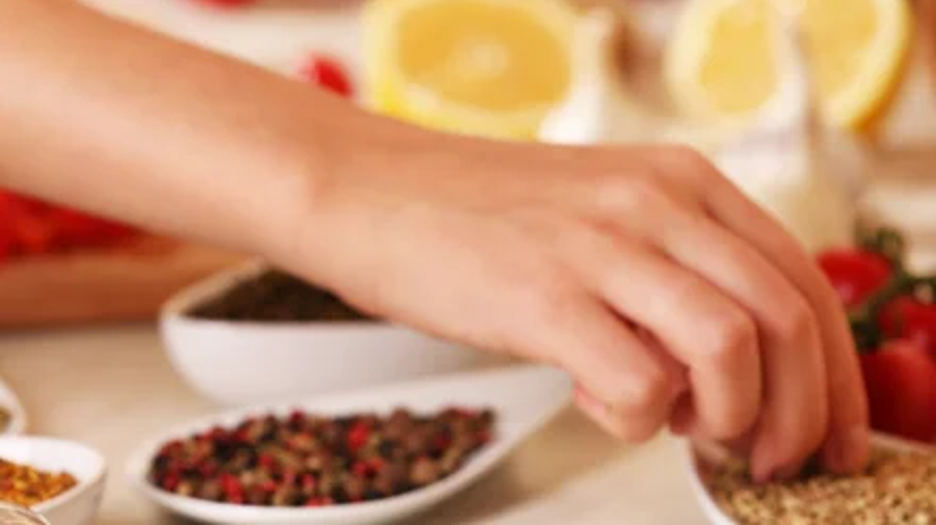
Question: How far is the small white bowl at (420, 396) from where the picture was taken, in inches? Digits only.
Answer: 30.7

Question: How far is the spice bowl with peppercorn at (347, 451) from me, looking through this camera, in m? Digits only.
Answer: 0.730

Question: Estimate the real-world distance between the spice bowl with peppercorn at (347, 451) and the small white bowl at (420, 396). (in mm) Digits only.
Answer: 58

